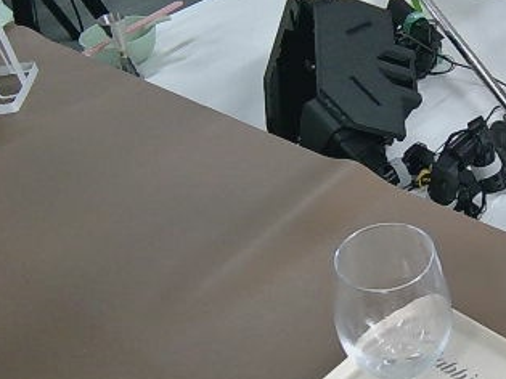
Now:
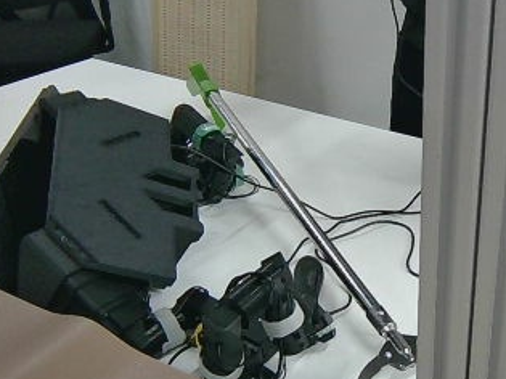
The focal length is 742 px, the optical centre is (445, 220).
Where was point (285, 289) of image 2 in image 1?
[488, 143]
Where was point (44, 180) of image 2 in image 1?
[306, 62]
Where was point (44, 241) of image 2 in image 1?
[318, 107]
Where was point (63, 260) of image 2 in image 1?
[330, 121]
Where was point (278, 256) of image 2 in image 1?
[480, 118]
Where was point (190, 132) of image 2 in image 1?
[401, 20]
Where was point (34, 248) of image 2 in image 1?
[312, 112]
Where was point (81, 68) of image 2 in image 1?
out of view
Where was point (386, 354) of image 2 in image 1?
out of view
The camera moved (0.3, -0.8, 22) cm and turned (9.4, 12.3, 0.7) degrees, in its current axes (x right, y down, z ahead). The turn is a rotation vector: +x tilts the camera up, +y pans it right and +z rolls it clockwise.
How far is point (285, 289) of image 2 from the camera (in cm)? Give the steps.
Same point in image 1: (488, 143)
Lens distortion: small
Corrected for the turn = (488, 143) rotated by (-9.4, -12.3, -0.7) degrees = (327, 266)
Shift in x = 327 - 285 = 42 px
Pixels from centre = 327 - 445 = -118 px
Depth = (focal length × move right - pixels from centre × move ahead) / shift = (742 × 0.3 - (-118) × 22) / 42 = (222.6 - (-2596)) / 42 = 2818.6 / 42 = 67.1 cm
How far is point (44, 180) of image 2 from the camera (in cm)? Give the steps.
Same point in image 1: (306, 62)
Lens distortion: small
Corrected for the turn = (306, 62) rotated by (-9.4, -12.3, -0.7) degrees = (135, 183)
Shift in x = 135 - 44 = 91 px
Pixels from centre = 135 - 445 = -310 px
Depth = (focal length × move right - pixels from centre × move ahead) / shift = (742 × 0.3 - (-310) × 22) / 91 = (222.6 - (-6820)) / 91 = 7042.6 / 91 = 77.4 cm
